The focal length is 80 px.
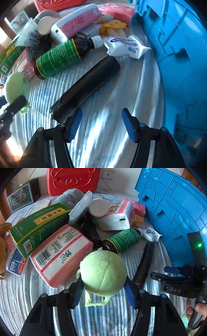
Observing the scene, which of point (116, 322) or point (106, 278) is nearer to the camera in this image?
point (106, 278)

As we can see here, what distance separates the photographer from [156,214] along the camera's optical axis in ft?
0.783

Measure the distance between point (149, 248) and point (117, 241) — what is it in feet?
0.382

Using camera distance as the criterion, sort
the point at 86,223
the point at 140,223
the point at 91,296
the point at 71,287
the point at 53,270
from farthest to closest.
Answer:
the point at 140,223 → the point at 86,223 → the point at 91,296 → the point at 53,270 → the point at 71,287

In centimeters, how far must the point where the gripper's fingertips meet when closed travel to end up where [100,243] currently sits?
7.3

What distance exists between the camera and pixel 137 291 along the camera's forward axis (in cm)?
7.5

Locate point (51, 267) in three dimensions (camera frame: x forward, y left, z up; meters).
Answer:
(0.113, 0.087, -0.021)

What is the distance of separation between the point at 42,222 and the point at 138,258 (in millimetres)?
249

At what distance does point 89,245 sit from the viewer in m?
0.149

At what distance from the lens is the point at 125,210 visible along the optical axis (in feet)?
0.566

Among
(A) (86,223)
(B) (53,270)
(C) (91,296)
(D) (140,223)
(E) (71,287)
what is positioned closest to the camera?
(E) (71,287)

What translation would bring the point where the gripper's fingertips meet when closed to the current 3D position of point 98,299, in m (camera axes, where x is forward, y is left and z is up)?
(0.018, 0.011, -0.057)

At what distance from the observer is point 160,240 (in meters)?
0.270

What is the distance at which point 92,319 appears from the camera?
0.126 m

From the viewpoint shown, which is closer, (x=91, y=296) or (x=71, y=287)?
(x=71, y=287)

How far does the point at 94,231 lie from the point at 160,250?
0.240 metres

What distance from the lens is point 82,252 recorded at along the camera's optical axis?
0.462 ft

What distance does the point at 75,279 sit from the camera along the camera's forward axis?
0.158m

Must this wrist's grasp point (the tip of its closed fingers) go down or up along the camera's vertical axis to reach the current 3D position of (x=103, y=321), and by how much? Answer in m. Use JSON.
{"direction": "down", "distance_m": 0.108}

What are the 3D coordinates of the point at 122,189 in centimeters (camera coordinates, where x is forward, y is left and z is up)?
(46.6, -15.5, 52.9)

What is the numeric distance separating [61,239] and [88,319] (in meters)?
0.172

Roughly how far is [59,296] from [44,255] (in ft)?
0.309

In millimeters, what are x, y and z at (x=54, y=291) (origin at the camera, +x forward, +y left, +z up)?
(132, 104, -78)

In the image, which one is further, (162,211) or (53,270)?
(162,211)

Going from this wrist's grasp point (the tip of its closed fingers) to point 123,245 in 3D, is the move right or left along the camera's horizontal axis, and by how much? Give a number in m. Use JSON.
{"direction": "right", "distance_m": 0.042}

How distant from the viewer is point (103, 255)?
0.316 feet

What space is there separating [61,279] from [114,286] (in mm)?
97
